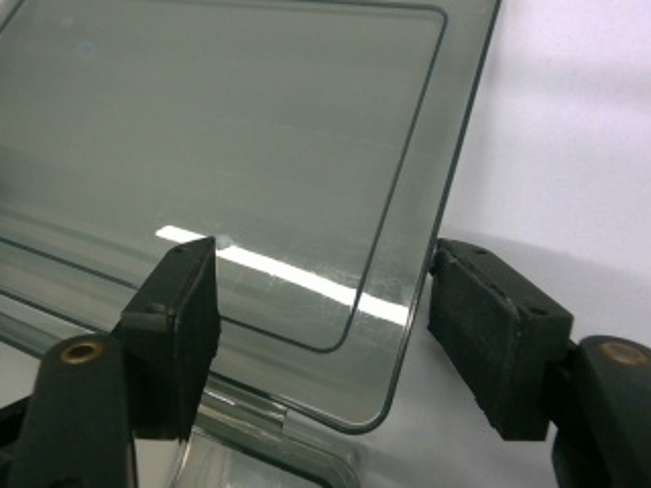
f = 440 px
(1) Camera-to-lid at (194, 131) range, in centimeters? No need to be exact. Say it as you would aloud.
Solution: Fourteen centimetres.
(2) Quick one: depth of the point at (442, 114), in centimeters? No need to be exact. Say it as you would aloud.
Solution: Twelve centimetres.
(3) The point at (361, 287) to the lid at (194, 131), how far, in centimeters? No need to be exact. Say it as you would aloud.
Solution: Seven centimetres.
